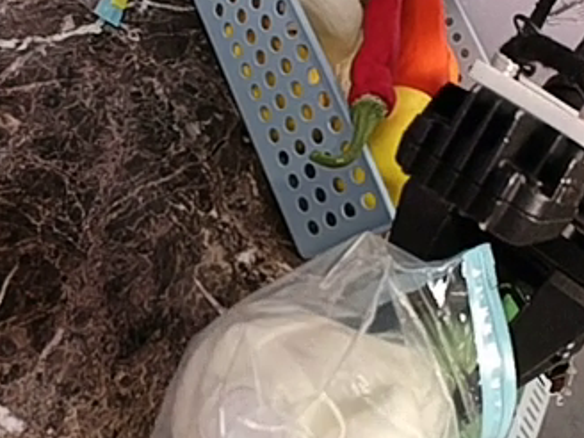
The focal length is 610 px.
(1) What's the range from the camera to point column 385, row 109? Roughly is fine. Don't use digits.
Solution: thirty centimetres
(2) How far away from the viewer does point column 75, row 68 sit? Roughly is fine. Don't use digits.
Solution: thirty-one centimetres
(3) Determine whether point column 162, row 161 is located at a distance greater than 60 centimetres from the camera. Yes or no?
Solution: no
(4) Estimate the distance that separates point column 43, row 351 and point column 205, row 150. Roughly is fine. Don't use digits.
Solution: fifteen centimetres
